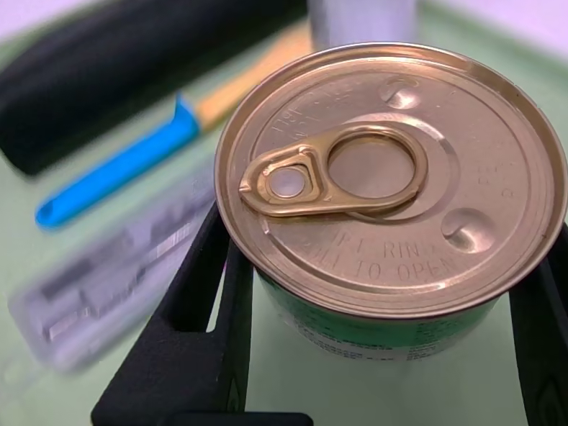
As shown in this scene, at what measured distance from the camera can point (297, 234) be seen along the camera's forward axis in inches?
3.88

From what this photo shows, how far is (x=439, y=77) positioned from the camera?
114mm

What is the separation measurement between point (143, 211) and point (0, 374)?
0.074 metres

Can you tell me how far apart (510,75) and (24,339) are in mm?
244

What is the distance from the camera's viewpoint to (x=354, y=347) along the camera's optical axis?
105 mm

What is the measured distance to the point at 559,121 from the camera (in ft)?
0.691

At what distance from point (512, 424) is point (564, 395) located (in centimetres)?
6.8

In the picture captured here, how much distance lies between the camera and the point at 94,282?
0.582 feet

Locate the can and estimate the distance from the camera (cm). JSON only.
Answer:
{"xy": [391, 176], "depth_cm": 10.2}

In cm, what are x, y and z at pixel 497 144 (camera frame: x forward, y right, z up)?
(10.2, 4.9, 1.6)

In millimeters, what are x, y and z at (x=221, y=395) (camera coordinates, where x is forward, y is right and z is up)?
(82, -11, -31)

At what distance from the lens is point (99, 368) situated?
0.534 feet

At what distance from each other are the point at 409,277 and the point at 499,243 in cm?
2.0

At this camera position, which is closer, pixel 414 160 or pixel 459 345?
pixel 414 160

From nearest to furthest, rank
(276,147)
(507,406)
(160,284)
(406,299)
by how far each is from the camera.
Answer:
(406,299)
(276,147)
(507,406)
(160,284)

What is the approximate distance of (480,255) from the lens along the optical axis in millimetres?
90

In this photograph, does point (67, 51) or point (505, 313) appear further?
point (67, 51)

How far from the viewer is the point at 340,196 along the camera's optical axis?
9.9cm
